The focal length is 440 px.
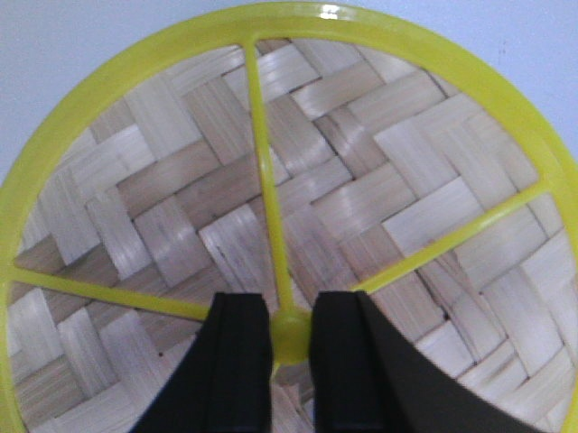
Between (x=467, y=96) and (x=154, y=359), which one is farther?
(x=467, y=96)

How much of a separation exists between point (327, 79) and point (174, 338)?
3.78 inches

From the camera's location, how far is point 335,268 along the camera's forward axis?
133 mm

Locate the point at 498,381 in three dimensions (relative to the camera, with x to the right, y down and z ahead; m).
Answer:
(0.063, 0.052, 0.133)

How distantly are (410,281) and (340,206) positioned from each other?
3.1 cm

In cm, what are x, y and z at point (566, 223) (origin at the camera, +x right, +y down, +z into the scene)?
(9.2, 0.6, 14.8)

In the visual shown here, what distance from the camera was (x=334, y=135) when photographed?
0.145 meters

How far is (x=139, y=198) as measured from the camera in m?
0.140

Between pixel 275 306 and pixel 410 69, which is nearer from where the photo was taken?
pixel 275 306

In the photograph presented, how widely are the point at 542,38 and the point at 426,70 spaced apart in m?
0.193

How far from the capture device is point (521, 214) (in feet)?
0.476

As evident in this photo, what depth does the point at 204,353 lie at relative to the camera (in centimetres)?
9.0

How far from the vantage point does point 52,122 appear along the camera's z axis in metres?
0.148

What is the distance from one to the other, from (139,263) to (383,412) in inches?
3.35

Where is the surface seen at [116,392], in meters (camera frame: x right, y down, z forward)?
(-0.049, 0.053, 0.128)

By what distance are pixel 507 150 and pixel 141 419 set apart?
5.35 inches

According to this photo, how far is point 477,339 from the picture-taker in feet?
0.439

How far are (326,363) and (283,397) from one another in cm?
4.0

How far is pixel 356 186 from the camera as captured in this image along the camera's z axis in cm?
14.1

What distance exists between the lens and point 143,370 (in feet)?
0.421
